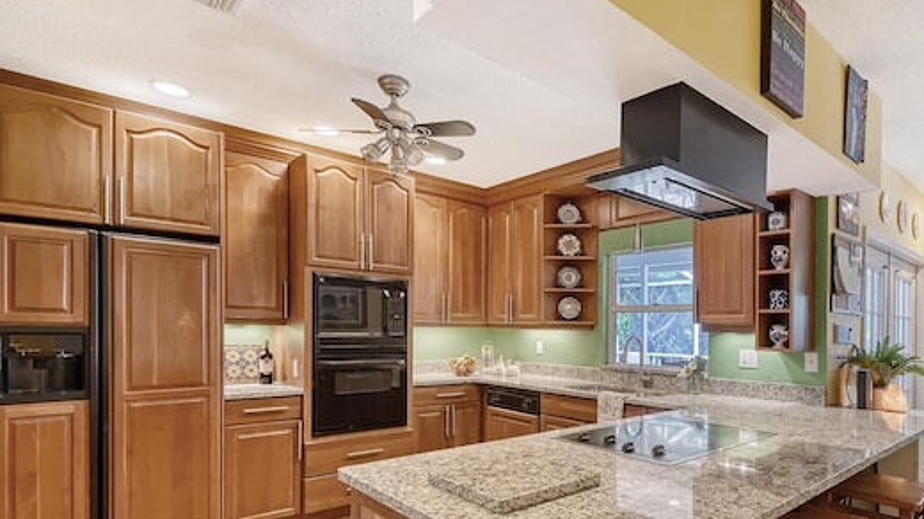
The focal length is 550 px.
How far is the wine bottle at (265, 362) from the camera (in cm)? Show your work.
Edges: (266, 340), (266, 384)
Real size ~ 30.7 cm
Size in pixels = 384 - 340 = 44 px
Distance = focal length * real size / size in pixels = 550 * 30.7 / 44 = 383.8 cm
